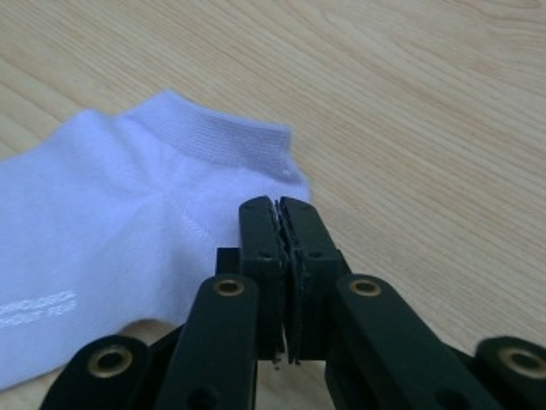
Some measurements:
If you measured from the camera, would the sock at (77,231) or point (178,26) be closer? sock at (77,231)
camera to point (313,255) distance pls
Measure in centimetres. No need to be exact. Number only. 8
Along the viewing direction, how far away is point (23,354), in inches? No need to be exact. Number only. 3
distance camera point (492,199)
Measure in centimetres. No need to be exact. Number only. 12
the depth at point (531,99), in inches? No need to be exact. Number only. 6
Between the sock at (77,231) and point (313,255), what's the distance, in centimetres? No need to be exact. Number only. 7
